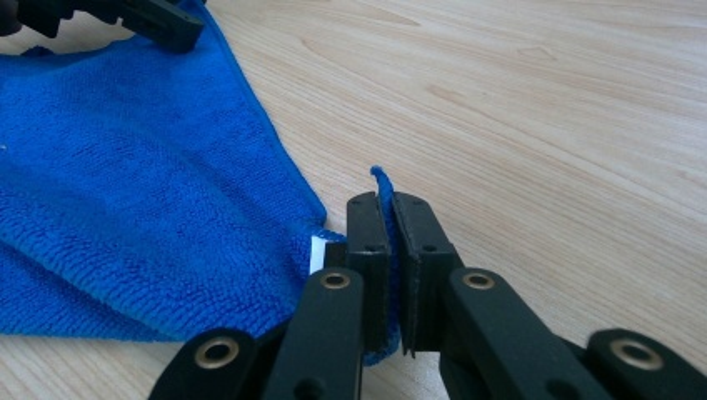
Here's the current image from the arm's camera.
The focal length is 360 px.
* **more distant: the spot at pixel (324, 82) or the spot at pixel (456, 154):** The spot at pixel (324, 82).
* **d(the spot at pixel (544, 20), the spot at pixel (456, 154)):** 13 cm.
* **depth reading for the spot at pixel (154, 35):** 21 cm.
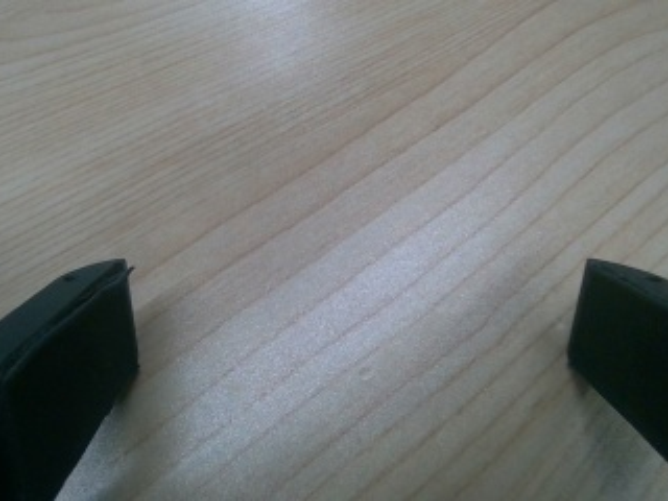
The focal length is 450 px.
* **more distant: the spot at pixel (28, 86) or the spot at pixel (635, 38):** The spot at pixel (635, 38).
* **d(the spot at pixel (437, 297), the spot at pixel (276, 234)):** 4 cm.
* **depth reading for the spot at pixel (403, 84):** 13 cm.
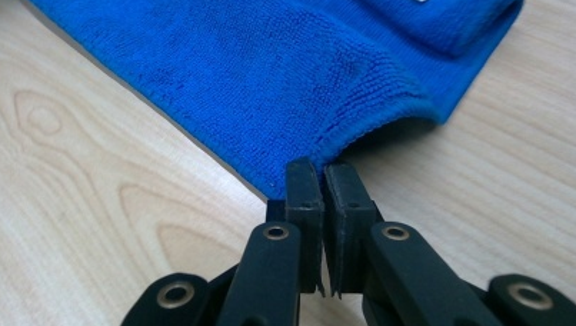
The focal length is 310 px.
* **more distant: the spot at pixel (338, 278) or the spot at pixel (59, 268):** The spot at pixel (59, 268).
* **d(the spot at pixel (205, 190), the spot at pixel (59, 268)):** 6 cm.
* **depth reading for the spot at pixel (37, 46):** 19 cm.
